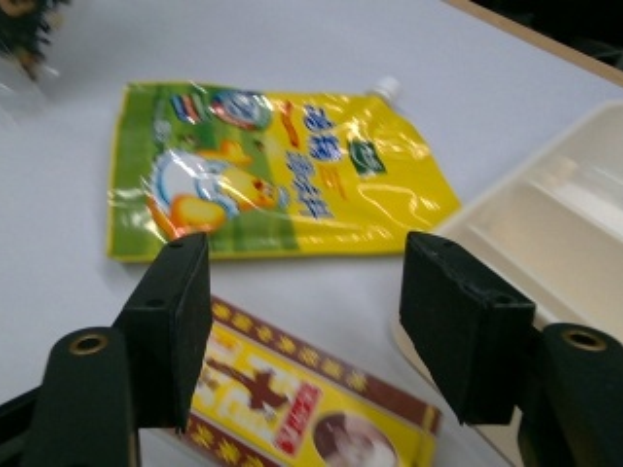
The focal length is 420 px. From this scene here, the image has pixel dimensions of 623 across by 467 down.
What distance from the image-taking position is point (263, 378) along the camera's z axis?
6.72 inches

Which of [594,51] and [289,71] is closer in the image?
[289,71]

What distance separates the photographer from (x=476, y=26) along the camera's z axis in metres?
0.440

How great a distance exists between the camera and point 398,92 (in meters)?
0.317

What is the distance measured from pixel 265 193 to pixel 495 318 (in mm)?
182

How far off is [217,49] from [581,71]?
0.328 m

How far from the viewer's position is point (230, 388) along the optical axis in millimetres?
166

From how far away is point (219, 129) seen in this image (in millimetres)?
260

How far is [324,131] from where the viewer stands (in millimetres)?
293

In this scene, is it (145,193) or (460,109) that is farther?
(460,109)

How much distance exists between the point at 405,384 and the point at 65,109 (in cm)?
28.3

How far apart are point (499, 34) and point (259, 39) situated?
9.39 inches

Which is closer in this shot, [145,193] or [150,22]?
[145,193]

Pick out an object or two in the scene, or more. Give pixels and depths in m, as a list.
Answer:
- box [302,397]: 0.168 m

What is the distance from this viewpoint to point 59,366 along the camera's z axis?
58 millimetres

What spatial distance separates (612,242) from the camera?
0.636 feet

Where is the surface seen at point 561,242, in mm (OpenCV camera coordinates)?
(116, 4, 210)

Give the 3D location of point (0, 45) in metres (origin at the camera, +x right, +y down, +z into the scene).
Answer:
(-0.206, -0.125, 0.260)
